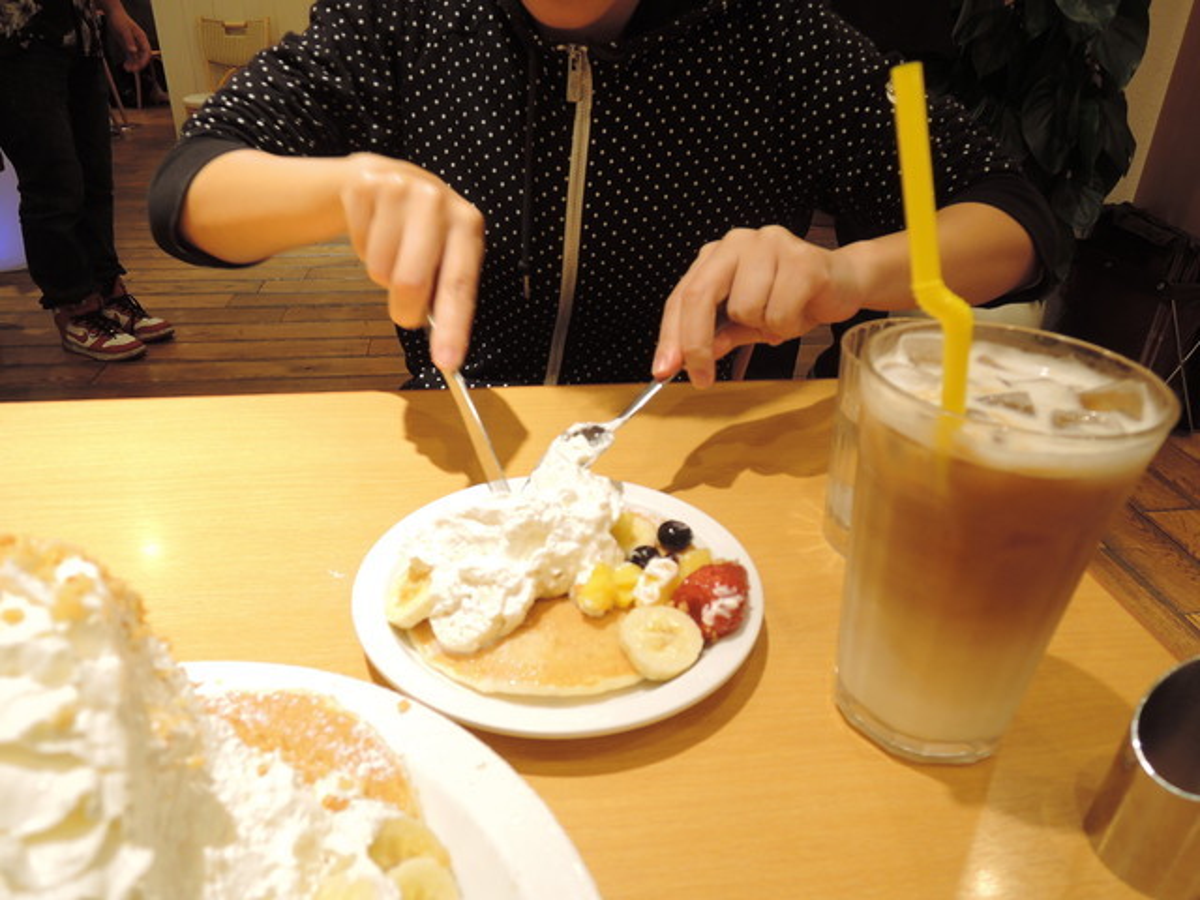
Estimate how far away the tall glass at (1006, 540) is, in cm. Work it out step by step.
Edges: (978, 323), (978, 759)
True size parallel to the image plane ≈ 14.8 cm
Size in the image = 759 - 323 = 436 px
Focal length ≈ 830 px
Depth = focal length * true size / size in the image = 830 * 14.8 / 436 = 28.2 cm
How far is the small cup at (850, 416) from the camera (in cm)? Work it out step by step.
Edges: (877, 319), (827, 540)
True size parallel to the image plane ≈ 11.0 cm
Size in the image = sqrt((877 - 827)^2 + (540 - 319)^2) = 227 px
Depth = focal length * true size / size in the image = 830 * 11.0 / 227 = 40.2 cm
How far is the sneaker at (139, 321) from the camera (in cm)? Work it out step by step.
Edges: (110, 298), (167, 341)
True size parallel to the image plane ≈ 22.2 cm
Size in the image = sqrt((167 - 110)^2 + (341 - 298)^2) = 71 px
Depth = focal length * true size / size in the image = 830 * 22.2 / 71 = 259.5 cm
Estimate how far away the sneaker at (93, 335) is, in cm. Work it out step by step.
Edges: (53, 312), (144, 352)
True size parallel to the image plane ≈ 29.4 cm
Size in the image = sqrt((144 - 53)^2 + (352 - 312)^2) = 99 px
Depth = focal length * true size / size in the image = 830 * 29.4 / 99 = 246.5 cm
